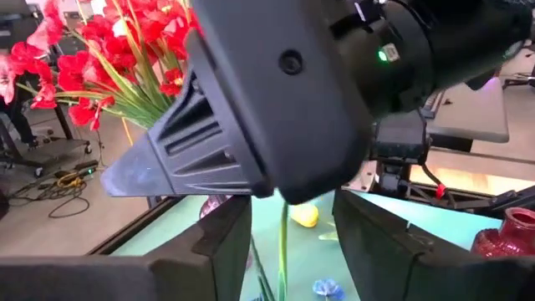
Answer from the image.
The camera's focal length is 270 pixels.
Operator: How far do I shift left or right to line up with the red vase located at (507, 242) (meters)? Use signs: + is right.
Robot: +0.222
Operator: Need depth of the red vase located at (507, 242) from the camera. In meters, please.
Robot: 0.261
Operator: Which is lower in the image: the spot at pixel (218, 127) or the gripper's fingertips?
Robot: the gripper's fingertips
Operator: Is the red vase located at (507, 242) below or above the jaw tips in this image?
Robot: below
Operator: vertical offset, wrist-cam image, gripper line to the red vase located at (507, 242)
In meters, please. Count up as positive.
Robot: -0.115
